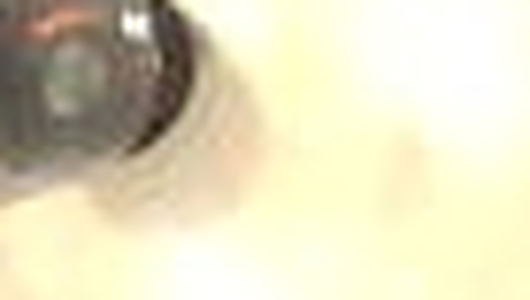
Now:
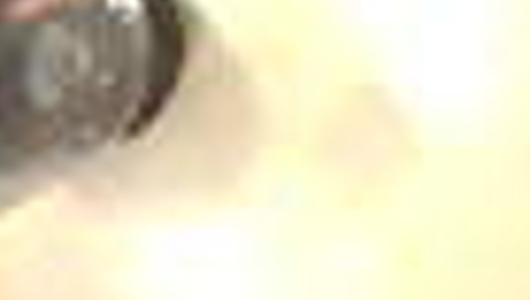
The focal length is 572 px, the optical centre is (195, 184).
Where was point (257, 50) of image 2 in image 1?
[264, 73]
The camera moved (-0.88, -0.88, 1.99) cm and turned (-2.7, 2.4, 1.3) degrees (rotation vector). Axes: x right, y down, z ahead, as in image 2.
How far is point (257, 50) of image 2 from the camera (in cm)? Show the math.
Match in image 1: (264, 73)
Lens distortion: small
Without the rotation = (264, 73) rotated by (2.7, -2.4, -1.3) degrees = (238, 44)
Disparity in x = 238 - 257 = -19 px
Pixels from centre = 238 - 195 = 43 px
Depth = (focal length × move right - pixels from centre × move ahead) / disparity = (572 × (-0.88) - 43 × 1.99) / (-19) = (-503.36 - 85.57) / (-19) = -588.93 / (-19) = 31.0 cm
